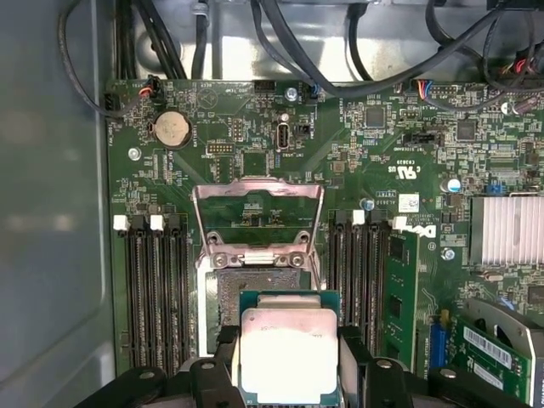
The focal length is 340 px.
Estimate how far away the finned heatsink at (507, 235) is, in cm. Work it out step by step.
Actual size ≈ 4.2 cm
Edges: (507, 197), (507, 264)
Size in the image = 264 - 197 = 67 px
Distance = focal length · actual size / size in the image = 340 · 4.2 / 67 = 21.3 cm
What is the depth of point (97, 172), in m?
0.195
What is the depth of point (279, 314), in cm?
15.1
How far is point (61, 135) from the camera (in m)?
0.158
